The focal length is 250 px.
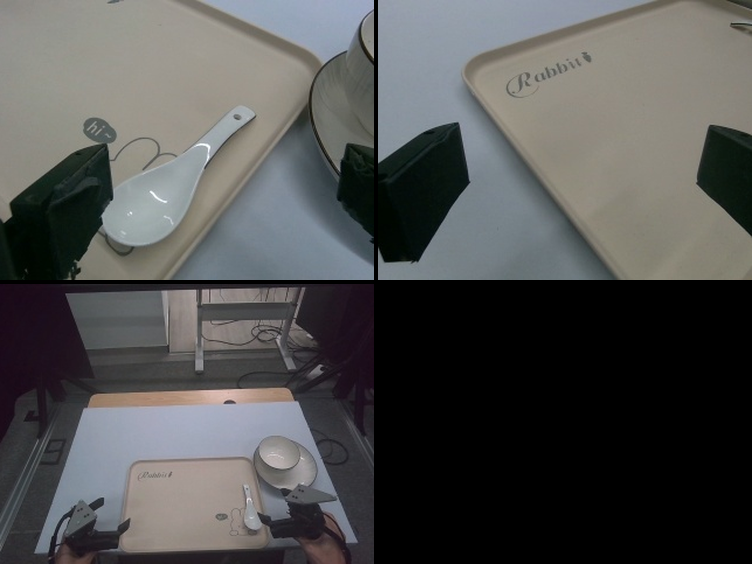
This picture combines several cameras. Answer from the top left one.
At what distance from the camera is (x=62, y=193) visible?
0.218 feet

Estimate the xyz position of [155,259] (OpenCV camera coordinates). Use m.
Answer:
(-0.019, 0.070, 0.150)

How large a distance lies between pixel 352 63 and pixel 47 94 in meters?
0.238

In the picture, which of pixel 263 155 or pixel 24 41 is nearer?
pixel 263 155

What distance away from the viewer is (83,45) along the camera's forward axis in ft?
0.869

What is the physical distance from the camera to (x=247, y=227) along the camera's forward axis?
0.523 feet

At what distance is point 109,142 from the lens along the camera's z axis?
19.7cm

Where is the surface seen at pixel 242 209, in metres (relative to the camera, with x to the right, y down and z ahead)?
(0.037, 0.046, 0.166)

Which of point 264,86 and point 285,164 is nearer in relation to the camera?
point 285,164

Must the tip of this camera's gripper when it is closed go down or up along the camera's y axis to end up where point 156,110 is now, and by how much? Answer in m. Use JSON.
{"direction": "up", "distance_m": 0.031}

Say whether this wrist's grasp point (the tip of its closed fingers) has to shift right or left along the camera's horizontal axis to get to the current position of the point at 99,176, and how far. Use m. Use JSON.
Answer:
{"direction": "left", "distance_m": 0.044}

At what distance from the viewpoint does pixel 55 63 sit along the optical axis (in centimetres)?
25.1

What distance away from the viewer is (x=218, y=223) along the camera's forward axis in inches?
6.38

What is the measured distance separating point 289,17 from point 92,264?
31.0 cm

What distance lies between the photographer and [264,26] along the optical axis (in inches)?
10.97

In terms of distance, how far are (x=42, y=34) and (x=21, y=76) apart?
0.064 m

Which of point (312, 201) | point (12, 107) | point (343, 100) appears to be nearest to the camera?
point (312, 201)

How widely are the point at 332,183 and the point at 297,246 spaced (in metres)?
0.053

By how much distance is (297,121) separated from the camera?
20.2cm

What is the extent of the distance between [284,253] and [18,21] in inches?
13.70

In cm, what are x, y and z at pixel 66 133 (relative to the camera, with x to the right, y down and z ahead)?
(-9.4, -0.5, 20.4)

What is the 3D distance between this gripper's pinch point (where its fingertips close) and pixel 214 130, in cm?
7.5

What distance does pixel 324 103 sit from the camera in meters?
0.191

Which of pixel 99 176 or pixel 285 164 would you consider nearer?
pixel 99 176

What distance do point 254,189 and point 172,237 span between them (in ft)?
0.207

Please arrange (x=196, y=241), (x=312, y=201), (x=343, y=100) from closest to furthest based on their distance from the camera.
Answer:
(x=196, y=241) < (x=312, y=201) < (x=343, y=100)

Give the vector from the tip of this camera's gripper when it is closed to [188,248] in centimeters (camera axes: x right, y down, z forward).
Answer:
(-1.5, 5.5, 3.2)
